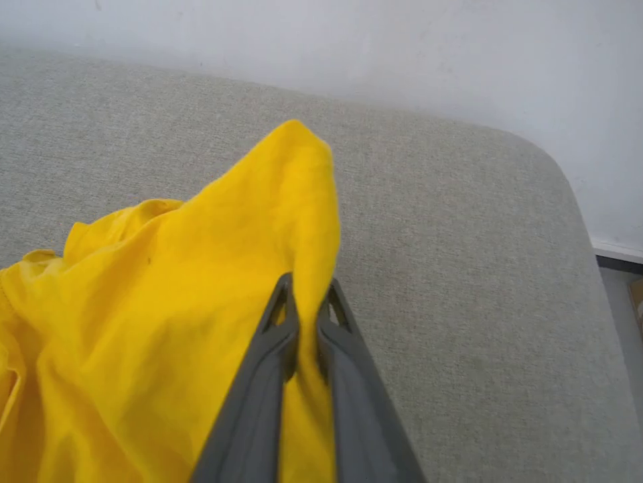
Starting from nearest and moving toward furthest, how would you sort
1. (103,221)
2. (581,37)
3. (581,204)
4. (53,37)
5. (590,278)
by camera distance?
1. (103,221)
2. (590,278)
3. (581,37)
4. (53,37)
5. (581,204)

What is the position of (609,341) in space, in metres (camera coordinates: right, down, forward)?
(0.225, 0.079, 0.260)

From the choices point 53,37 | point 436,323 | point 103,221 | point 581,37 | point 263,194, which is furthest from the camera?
point 53,37

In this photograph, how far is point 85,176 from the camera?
23.8 cm

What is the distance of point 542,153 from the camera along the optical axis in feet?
1.237

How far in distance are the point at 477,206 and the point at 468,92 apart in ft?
0.695

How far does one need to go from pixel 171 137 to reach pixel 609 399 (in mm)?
390

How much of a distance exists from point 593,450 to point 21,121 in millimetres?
494

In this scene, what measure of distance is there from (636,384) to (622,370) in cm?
49.3

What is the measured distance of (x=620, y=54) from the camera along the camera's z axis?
35.5 cm

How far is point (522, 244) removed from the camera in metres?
0.281

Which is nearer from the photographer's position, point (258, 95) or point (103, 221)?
point (103, 221)

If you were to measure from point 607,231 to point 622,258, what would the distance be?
0.308 feet

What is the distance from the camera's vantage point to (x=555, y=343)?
0.799 ft

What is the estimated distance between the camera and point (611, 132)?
0.441 meters

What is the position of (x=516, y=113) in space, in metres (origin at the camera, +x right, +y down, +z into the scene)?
(0.257, -0.168, 0.439)

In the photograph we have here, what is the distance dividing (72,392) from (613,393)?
0.343 metres

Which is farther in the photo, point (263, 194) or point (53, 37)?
point (53, 37)

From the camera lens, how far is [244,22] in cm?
38.1

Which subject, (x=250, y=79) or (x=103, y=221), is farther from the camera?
(x=250, y=79)

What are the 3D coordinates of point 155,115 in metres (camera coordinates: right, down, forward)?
(-0.148, -0.112, 0.285)

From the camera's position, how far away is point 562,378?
23.3cm

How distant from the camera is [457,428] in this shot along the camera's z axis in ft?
0.662
